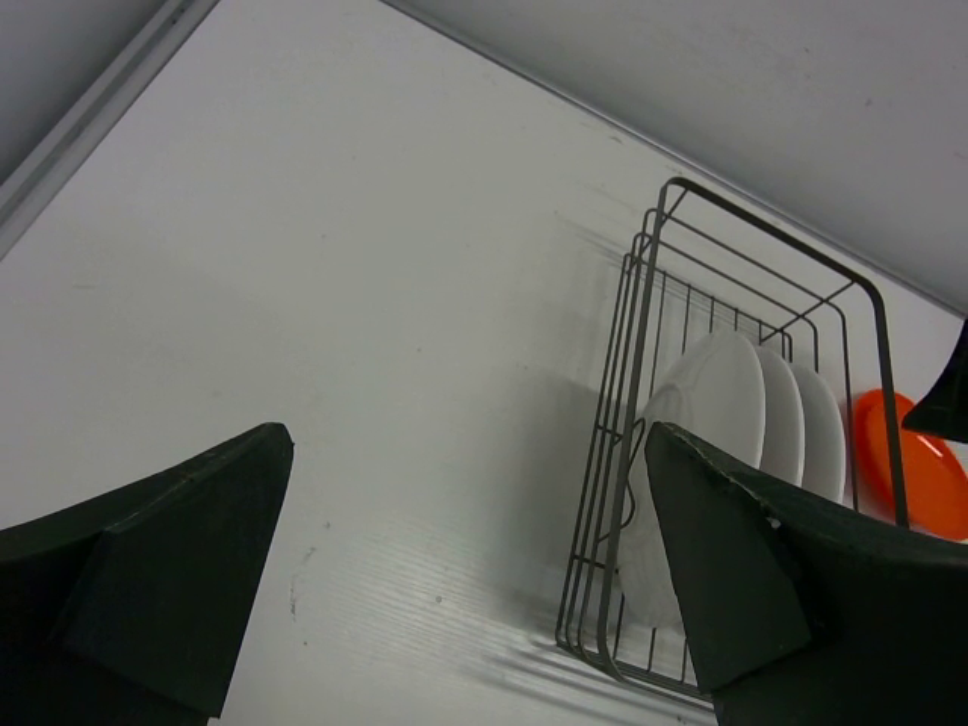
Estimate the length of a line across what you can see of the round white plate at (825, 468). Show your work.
Real size ~ 1.9 cm
Edges: (806, 434), (842, 430)
Size in pixels = sqrt((842 - 806)**2 + (434 - 430)**2) = 36 px
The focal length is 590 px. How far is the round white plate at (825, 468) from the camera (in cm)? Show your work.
Distance = focal length * real size / size in pixels = 590 * 1.9 / 36 = 31.1 cm
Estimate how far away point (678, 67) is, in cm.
63.3
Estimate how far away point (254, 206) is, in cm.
46.0
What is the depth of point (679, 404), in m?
0.371
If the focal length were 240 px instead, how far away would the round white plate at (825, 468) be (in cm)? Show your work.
Distance = focal length * real size / size in pixels = 240 * 1.9 / 36 = 12.7 cm
